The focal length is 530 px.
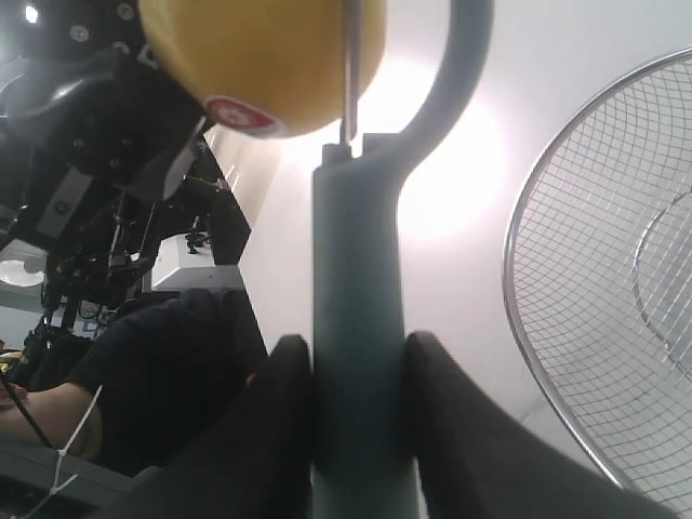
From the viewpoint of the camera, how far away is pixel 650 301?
30.5 cm

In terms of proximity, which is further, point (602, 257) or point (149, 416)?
point (149, 416)

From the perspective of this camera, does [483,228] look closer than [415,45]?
Yes

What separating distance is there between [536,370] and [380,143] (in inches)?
8.77

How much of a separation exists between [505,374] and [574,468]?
33.3cm

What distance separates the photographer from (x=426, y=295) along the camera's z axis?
48.4 cm

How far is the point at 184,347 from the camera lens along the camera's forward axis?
1.19 metres

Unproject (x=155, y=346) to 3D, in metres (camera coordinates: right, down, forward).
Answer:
(-0.413, 0.238, 1.166)

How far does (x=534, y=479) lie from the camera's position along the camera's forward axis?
63mm

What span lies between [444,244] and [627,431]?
0.731ft

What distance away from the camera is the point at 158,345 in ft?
3.83

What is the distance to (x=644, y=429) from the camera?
286 millimetres

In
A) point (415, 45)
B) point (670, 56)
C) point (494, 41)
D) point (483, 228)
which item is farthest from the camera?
point (415, 45)

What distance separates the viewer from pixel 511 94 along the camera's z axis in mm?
464

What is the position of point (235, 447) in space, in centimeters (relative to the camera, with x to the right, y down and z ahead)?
(-1.5, 2.8, 7.3)

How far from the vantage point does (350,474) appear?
9.5 centimetres

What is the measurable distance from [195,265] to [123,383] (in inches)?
35.20
